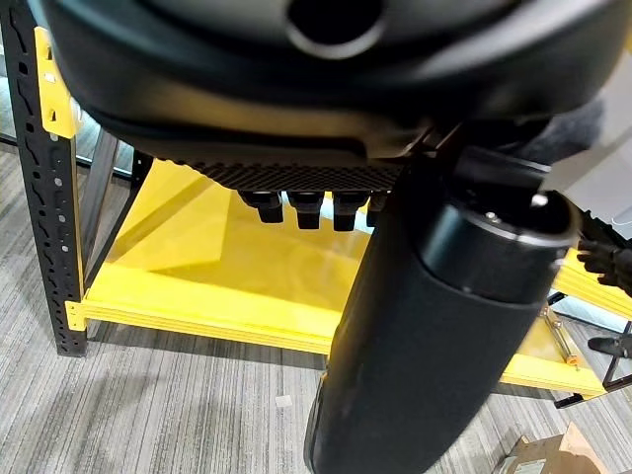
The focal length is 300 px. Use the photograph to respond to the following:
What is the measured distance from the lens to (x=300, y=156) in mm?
65

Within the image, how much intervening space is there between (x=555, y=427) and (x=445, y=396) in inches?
61.82

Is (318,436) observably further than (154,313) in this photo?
No

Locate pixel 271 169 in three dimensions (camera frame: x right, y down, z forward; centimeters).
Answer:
(-1.5, -2.1, 8.0)

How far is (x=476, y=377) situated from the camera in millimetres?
75

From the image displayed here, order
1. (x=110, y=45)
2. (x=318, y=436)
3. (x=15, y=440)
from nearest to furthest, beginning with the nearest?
(x=110, y=45)
(x=318, y=436)
(x=15, y=440)

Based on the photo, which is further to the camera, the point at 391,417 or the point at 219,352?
the point at 219,352

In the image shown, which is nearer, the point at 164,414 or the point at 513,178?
the point at 513,178

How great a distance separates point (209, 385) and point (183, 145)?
0.74 meters

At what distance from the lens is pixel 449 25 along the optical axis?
40 mm

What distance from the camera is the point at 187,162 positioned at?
7.1cm

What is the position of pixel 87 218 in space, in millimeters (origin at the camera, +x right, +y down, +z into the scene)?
(-386, -48, 480)

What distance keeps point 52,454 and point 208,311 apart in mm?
332

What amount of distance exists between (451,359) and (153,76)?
8.3 centimetres

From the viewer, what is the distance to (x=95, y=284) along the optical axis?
512 millimetres

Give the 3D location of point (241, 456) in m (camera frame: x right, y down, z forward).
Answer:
(-0.181, 0.432, 0.622)

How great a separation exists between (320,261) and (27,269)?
659 millimetres

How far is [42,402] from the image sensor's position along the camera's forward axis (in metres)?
0.53

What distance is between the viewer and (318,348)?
68.6cm

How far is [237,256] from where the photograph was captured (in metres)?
0.70

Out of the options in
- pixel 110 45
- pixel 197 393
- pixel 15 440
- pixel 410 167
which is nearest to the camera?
pixel 110 45

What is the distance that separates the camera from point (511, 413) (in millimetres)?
1114

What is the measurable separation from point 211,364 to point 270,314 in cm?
20.7
